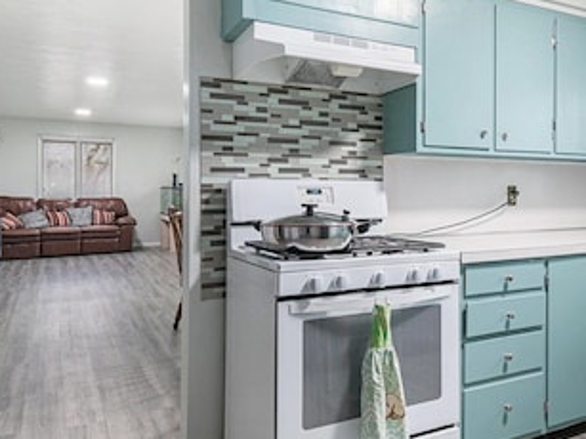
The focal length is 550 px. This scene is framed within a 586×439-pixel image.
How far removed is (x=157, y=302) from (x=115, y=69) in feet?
8.66

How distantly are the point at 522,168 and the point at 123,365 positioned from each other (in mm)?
2930

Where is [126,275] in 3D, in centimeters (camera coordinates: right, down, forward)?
(-219, 76, 794)

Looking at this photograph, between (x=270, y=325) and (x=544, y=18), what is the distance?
2209mm

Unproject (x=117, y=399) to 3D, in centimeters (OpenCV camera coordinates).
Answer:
(-96, 102, 333)

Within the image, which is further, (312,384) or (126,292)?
(126,292)

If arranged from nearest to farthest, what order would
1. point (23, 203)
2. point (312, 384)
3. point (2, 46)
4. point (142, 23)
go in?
point (312, 384), point (142, 23), point (2, 46), point (23, 203)

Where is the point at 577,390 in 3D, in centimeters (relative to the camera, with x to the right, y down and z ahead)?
(137, 82, 251)

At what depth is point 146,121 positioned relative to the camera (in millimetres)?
11177

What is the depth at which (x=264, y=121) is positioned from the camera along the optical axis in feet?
8.31

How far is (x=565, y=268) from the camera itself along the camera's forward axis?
247 cm

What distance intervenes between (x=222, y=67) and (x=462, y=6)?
3.90ft

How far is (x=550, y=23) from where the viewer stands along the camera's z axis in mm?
2806

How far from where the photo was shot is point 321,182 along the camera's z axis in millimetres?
2535

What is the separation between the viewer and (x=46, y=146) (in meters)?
11.1

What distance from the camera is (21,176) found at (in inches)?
432

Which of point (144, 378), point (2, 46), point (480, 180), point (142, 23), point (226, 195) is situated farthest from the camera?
point (2, 46)

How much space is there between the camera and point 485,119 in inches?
104

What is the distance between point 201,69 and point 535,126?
171 centimetres

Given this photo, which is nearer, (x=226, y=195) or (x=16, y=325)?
(x=226, y=195)

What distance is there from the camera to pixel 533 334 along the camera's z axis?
2.39 m

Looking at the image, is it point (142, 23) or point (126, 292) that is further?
point (126, 292)

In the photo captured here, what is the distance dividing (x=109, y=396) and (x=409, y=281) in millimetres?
2157
